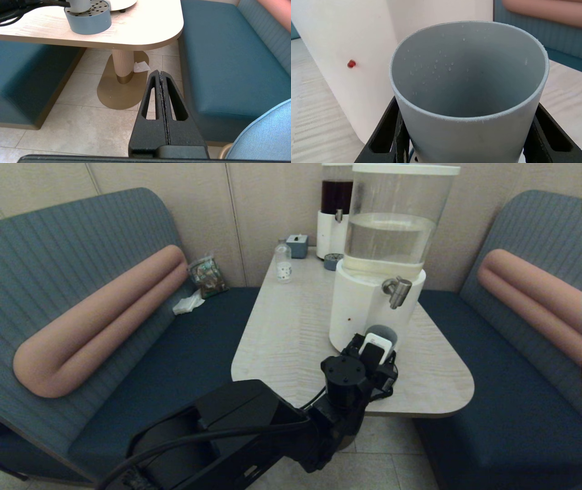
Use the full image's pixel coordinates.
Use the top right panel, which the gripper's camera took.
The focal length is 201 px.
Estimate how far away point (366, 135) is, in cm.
23.5
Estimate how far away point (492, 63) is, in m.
0.119
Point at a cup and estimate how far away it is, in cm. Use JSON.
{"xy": [468, 111], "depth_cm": 15.0}
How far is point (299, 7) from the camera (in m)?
0.155
